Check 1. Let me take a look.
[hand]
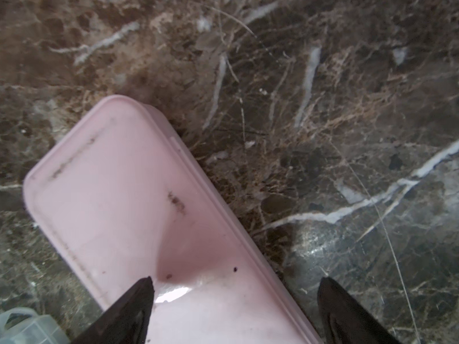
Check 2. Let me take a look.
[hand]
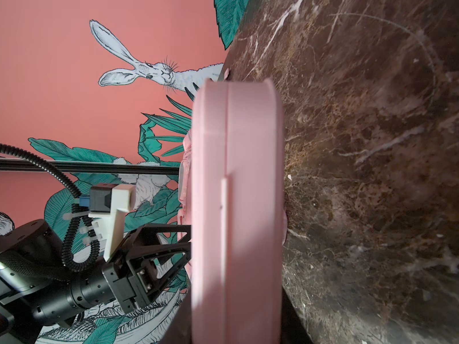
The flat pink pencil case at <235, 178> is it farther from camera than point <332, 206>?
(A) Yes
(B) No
B

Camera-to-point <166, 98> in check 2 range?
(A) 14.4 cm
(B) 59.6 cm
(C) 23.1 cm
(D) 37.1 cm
B

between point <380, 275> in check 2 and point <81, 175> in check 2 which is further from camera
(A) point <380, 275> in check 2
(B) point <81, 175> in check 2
B

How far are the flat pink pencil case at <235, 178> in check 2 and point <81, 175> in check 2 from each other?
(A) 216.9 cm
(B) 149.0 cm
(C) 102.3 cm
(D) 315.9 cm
C

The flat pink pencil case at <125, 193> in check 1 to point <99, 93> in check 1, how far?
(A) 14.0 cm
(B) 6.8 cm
B

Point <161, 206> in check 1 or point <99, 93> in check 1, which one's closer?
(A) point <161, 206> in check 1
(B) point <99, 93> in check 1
A

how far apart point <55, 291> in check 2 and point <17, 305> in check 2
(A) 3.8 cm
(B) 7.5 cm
A

